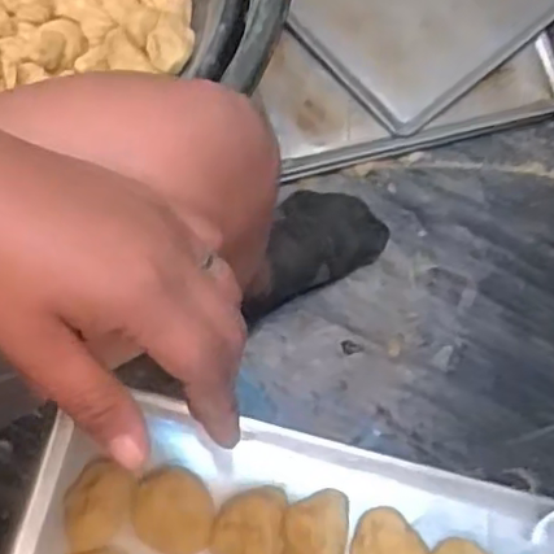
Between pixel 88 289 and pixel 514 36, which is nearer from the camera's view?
pixel 88 289

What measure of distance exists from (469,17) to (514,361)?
0.366m

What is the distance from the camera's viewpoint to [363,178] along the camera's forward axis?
2.768 ft

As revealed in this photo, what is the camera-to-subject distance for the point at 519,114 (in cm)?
86.5

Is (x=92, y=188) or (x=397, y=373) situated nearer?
(x=92, y=188)

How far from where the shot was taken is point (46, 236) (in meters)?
0.253

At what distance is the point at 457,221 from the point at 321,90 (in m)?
0.201

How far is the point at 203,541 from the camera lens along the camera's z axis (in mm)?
437

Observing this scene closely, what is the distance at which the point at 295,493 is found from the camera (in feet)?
1.499

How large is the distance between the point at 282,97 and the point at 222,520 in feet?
1.741

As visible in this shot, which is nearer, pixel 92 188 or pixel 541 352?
pixel 92 188

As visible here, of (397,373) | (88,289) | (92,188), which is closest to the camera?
(88,289)

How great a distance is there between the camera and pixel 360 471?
45.7 cm

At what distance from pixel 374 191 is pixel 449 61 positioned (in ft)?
0.534

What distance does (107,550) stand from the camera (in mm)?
431

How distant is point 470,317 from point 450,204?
0.121m

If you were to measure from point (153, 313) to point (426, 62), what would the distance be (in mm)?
674

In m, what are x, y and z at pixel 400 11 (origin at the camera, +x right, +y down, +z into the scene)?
(0.130, -0.287, 0.856)

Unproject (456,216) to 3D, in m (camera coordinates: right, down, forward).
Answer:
(0.185, -0.065, 0.847)

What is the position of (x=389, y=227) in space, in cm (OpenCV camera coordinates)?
(11.5, -5.2, 83.4)

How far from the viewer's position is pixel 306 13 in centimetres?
85.3

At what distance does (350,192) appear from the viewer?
0.839 m

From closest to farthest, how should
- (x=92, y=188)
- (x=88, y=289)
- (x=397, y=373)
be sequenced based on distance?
(x=88, y=289) < (x=92, y=188) < (x=397, y=373)
